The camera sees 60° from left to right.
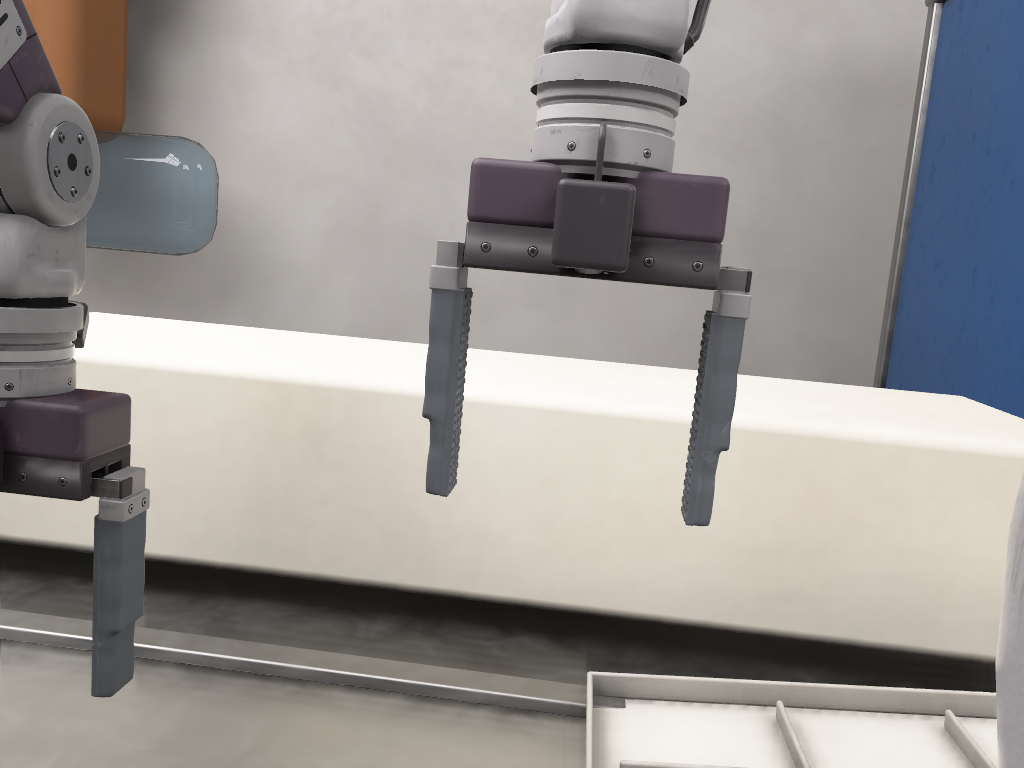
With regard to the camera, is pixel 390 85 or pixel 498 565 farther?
pixel 390 85

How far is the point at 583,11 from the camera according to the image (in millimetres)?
360

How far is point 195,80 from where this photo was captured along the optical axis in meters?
2.196

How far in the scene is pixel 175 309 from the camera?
2.281 meters

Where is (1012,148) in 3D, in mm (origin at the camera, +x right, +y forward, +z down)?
(733, 1297, -345)

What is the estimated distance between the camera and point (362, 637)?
71.6cm

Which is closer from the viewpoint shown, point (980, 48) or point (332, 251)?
point (980, 48)

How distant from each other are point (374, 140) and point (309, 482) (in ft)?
5.247

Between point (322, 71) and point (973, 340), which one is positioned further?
point (322, 71)

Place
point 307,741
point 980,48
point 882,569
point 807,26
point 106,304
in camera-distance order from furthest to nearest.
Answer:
point 106,304
point 807,26
point 980,48
point 882,569
point 307,741

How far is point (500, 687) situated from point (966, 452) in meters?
0.392

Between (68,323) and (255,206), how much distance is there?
1872 millimetres

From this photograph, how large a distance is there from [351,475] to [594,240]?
42.2 centimetres

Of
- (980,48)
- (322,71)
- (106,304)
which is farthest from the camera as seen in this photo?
(106,304)

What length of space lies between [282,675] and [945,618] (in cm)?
50.7

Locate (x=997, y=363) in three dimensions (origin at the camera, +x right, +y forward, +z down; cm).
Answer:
(70.0, 127.6, -3.0)

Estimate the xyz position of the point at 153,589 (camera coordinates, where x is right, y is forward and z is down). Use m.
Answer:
(-0.314, 0.774, 0.180)

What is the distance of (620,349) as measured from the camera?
217.3 cm

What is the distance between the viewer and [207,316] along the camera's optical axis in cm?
227.4

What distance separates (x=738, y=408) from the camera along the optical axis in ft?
2.361

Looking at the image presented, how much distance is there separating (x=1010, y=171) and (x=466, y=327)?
3.899 feet

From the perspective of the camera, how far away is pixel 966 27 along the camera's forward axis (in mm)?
1522

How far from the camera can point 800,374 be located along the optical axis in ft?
7.004
